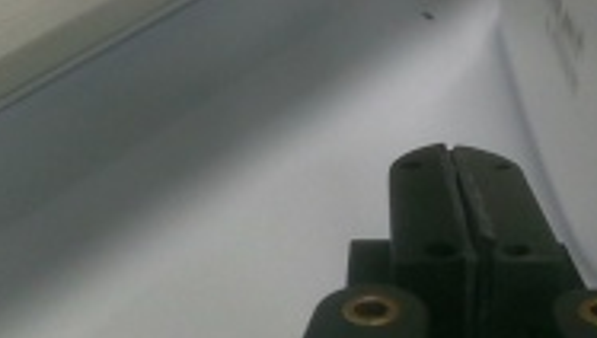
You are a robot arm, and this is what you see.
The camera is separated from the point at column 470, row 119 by 17 cm.
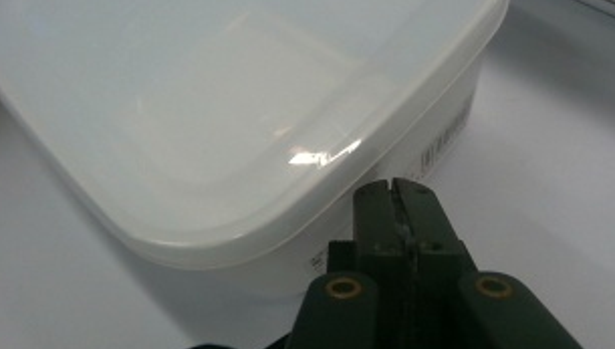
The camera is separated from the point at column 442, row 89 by 10 cm.
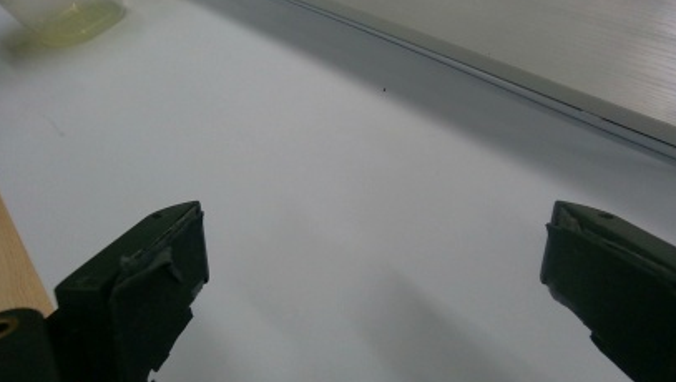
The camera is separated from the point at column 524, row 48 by 20 cm.
